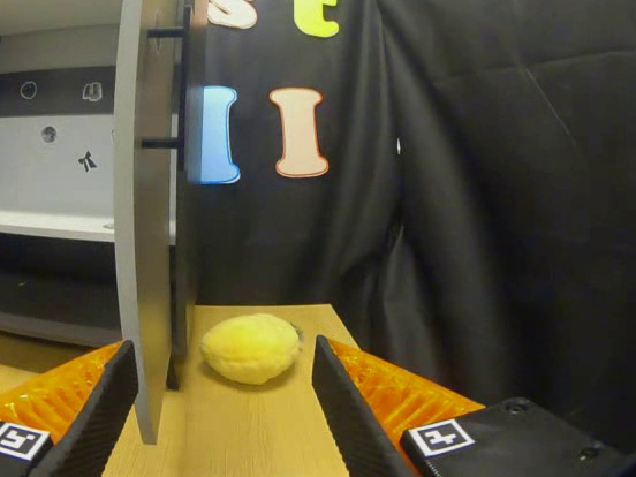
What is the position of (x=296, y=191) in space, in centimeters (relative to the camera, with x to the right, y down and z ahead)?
(-6.1, -15.6, 107.8)

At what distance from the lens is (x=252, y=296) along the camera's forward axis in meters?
1.099

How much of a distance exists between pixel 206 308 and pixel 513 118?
0.964m

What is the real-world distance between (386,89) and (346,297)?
780 mm

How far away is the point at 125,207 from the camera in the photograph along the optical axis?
0.784 feet

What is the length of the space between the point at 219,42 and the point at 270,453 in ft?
3.762

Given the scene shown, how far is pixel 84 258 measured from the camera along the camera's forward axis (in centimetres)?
68.3

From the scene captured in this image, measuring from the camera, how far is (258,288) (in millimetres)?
1100

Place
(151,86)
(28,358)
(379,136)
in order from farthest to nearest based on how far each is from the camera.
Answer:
(379,136)
(28,358)
(151,86)

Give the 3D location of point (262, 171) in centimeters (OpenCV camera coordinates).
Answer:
(-15.8, -21.9, 102.8)

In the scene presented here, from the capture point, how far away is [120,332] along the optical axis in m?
0.513

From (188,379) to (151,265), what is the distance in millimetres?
404

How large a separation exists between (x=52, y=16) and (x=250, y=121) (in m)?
0.635

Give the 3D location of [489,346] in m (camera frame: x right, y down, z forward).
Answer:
(0.433, 0.304, 0.795)

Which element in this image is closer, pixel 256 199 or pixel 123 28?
pixel 123 28

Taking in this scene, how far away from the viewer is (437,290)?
978 millimetres

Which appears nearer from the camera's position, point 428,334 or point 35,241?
point 35,241

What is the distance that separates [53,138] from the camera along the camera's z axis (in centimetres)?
63.5

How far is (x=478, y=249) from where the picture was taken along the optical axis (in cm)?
85.5

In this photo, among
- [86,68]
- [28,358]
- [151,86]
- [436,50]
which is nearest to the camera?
[151,86]

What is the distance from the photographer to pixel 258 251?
107.3cm

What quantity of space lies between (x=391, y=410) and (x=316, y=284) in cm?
105.1

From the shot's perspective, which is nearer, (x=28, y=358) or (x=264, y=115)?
(x=28, y=358)
